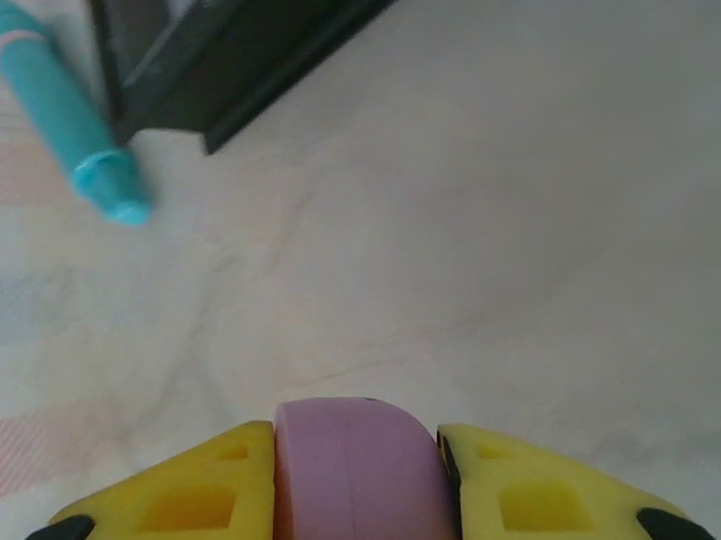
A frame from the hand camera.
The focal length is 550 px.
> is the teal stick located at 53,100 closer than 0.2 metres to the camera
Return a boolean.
false
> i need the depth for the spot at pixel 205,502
about 0.070 metres
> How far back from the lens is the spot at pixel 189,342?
about 0.264 metres
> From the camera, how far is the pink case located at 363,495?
about 0.067 metres
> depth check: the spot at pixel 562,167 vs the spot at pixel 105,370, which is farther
the spot at pixel 105,370
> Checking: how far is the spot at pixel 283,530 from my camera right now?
about 0.062 metres
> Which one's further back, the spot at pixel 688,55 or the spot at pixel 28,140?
the spot at pixel 28,140
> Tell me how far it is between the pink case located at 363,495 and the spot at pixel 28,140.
about 0.456 metres
